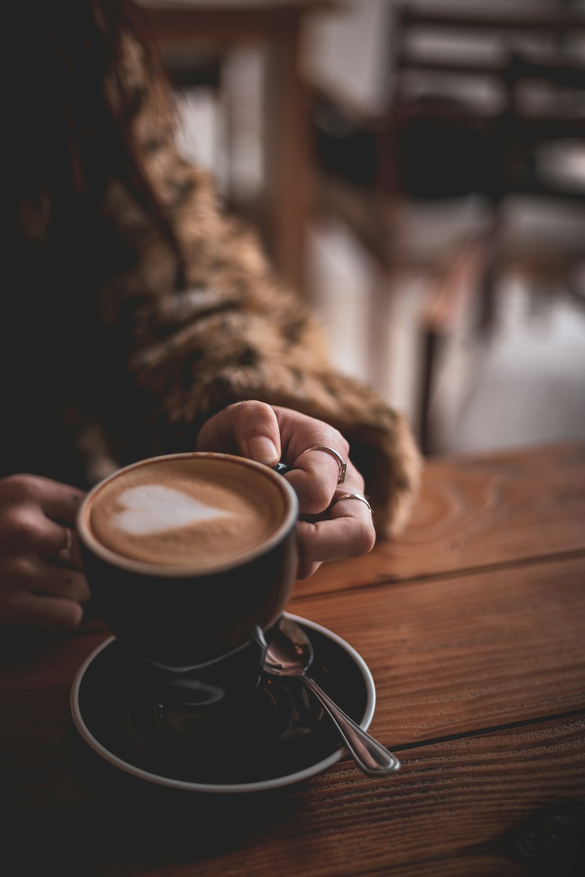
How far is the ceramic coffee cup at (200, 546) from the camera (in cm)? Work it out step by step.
Edge pixels: (81, 558), (296, 558)
Real size ≈ 10.9 cm
Size in the image = 296 - 81 = 215 px
Focal length ≈ 720 px
Distance from the camera = focal length · real size / size in the image = 720 · 10.9 / 215 = 36.5 cm
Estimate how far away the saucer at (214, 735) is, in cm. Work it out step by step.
Edge pixels: (72, 720), (375, 684)
Real size ≈ 16.9 cm
Size in the image = √((375 - 72)² + (720 - 684)²) = 305 px
Distance from the camera = focal length · real size / size in the image = 720 · 16.9 / 305 = 39.9 cm
